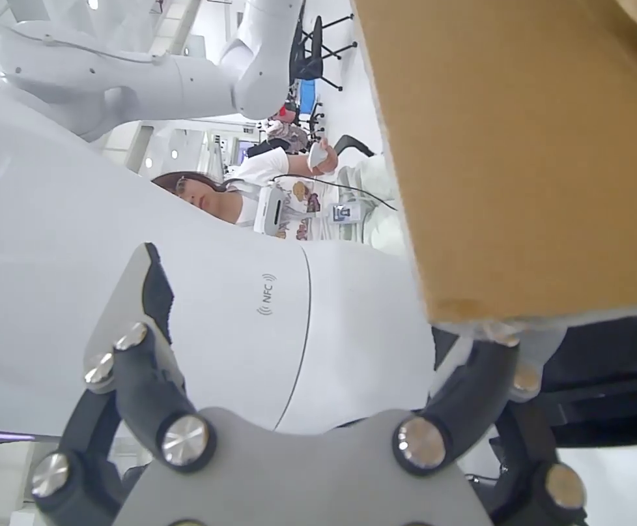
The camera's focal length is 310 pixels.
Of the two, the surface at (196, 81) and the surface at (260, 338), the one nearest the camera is the surface at (260, 338).
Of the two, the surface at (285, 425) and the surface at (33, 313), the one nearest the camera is the surface at (33, 313).
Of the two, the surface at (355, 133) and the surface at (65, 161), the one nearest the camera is the surface at (65, 161).
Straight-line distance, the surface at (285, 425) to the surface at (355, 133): 300.2 centimetres.
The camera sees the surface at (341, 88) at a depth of 328.1 centimetres.
